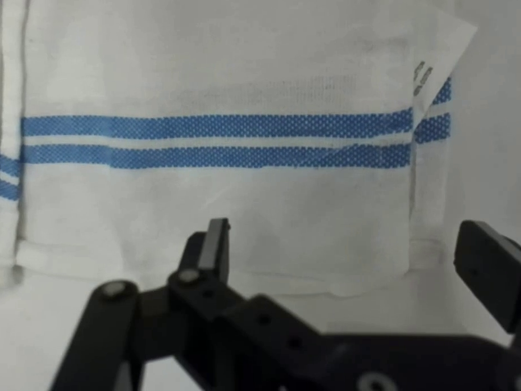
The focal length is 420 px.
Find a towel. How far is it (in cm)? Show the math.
Pixel: (220, 100)
Opposite edges: (22, 127), (411, 139)
Size in pixels = sqrt((411 - 22)^2 + (139 - 127)^2) = 389 px
Physical size: about 18.6 cm
Distance from the camera = focal length * physical size / size in pixels = 420 * 18.6 / 389 = 20.1 cm
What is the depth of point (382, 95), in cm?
16.6
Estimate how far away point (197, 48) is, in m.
0.181
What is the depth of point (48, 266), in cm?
23.1
